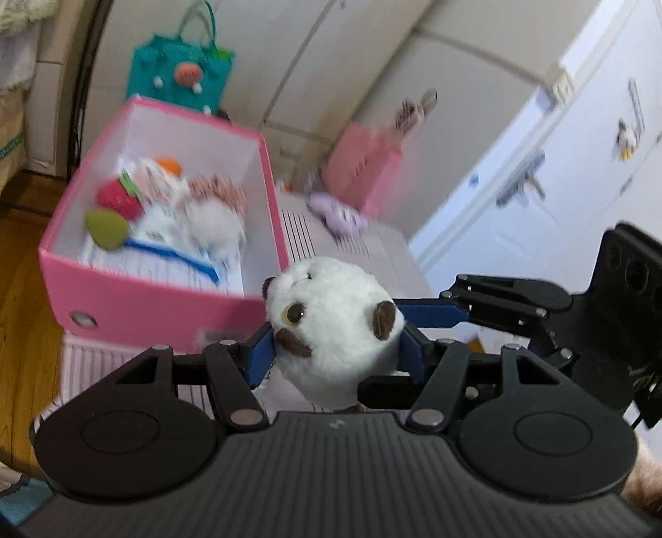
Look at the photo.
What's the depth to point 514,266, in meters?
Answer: around 1.168m
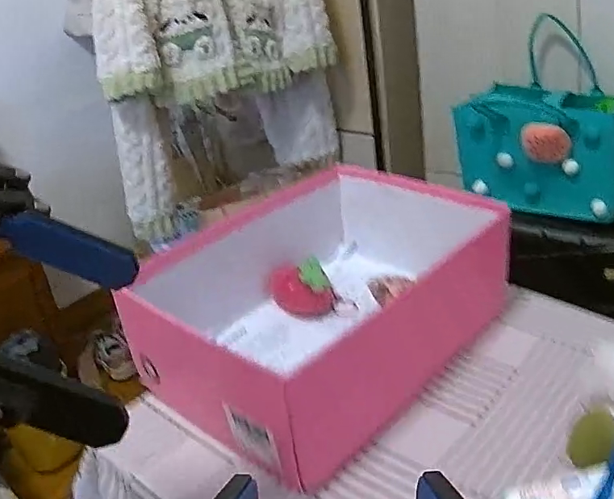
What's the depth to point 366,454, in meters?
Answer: around 0.418m
